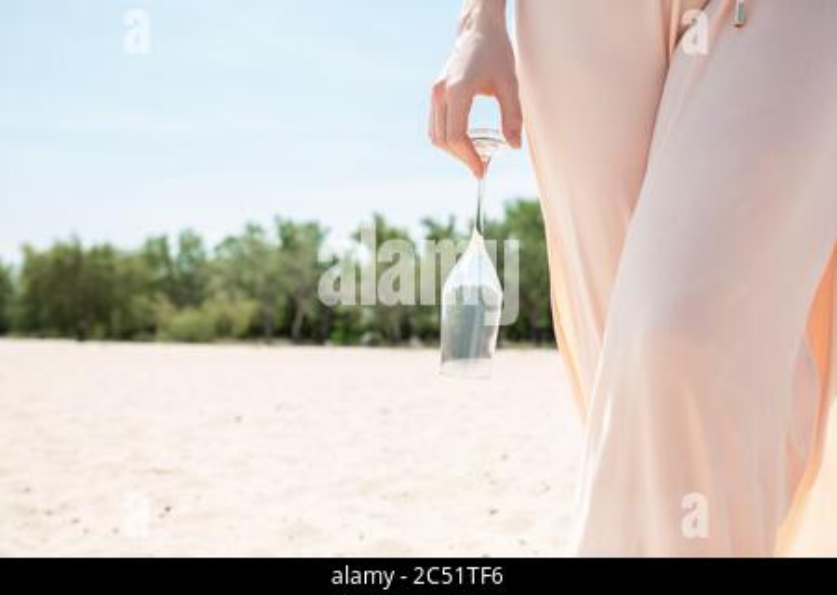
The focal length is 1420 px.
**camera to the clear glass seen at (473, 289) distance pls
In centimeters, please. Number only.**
124

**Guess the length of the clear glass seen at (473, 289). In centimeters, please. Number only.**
22

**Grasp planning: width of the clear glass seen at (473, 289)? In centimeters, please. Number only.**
5

